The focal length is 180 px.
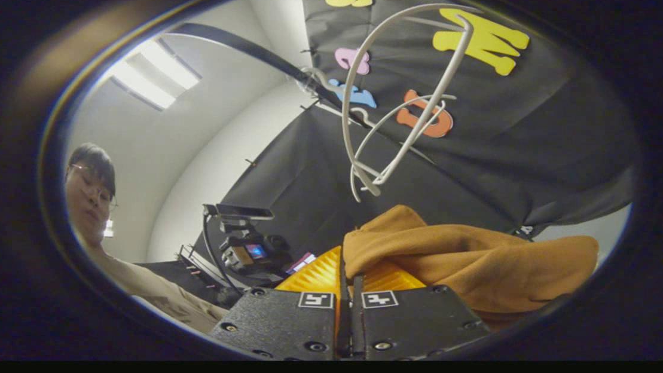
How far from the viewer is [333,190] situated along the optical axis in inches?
52.91

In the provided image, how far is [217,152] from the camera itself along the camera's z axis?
1.478 metres

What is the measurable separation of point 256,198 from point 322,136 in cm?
77.4

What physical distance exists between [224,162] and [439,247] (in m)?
1.761

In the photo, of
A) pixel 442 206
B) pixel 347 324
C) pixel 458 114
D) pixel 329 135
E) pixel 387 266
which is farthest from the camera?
pixel 329 135

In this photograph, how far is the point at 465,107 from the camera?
46.1 cm

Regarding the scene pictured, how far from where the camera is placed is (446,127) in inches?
23.74

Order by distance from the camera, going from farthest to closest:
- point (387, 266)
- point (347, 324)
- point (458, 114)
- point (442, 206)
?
point (442, 206)
point (458, 114)
point (387, 266)
point (347, 324)

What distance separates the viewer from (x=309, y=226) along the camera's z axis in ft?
4.605

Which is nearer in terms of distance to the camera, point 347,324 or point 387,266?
point 347,324

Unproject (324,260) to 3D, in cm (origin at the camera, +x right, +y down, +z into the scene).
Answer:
(-0.5, 5.8, 11.6)

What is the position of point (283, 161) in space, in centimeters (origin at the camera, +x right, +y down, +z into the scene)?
(-38.7, -22.7, 141.3)

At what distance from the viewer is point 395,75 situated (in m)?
0.594

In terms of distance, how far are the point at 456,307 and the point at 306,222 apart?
141.3 cm

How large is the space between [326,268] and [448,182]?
85.2 centimetres

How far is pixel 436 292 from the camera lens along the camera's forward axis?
0.060 metres

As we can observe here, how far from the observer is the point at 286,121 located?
157.2 cm

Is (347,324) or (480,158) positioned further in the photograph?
(480,158)

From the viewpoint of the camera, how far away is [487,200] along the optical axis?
0.626 metres

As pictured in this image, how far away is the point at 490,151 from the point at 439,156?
0.266 metres

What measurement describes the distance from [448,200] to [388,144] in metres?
0.447

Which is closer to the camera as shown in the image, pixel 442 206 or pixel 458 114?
pixel 458 114

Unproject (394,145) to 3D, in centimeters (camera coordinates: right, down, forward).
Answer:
(30.9, -23.5, 84.7)
